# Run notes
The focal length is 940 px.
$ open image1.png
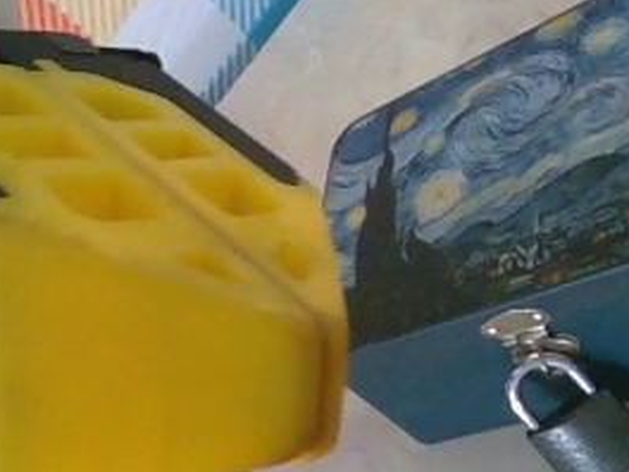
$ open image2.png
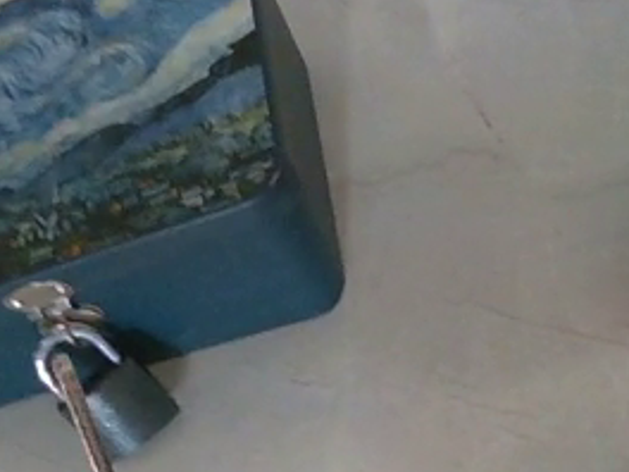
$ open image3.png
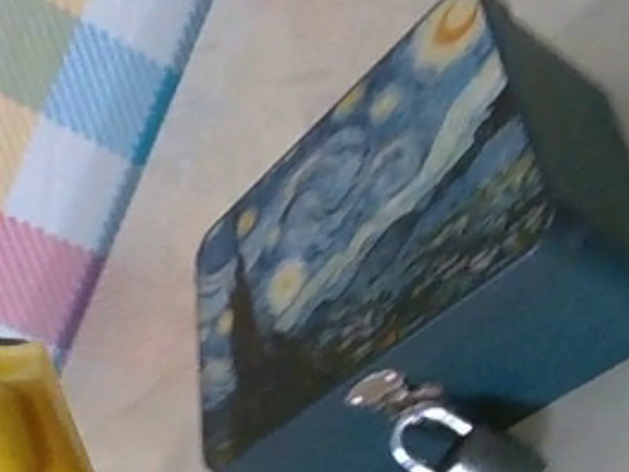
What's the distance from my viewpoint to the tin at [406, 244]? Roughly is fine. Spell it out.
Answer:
Three hundred nineteen millimetres
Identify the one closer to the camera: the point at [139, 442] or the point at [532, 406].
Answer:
The point at [532, 406]
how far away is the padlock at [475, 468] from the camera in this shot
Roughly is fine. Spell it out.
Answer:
Three hundred twenty-two millimetres
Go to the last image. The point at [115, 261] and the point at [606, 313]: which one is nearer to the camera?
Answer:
The point at [606, 313]
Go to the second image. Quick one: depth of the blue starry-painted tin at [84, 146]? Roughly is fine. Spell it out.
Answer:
Two hundred ninety-six millimetres
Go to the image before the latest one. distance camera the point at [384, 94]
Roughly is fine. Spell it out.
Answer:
Three hundred seventy millimetres
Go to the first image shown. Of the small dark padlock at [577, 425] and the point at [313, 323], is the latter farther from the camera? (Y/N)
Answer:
N
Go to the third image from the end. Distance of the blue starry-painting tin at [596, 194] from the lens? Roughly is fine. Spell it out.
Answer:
Three hundred seven millimetres
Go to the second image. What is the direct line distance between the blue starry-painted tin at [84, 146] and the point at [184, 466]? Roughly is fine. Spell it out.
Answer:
One hundred eleven millimetres
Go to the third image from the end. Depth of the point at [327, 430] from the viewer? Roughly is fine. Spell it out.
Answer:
Ninety-five millimetres
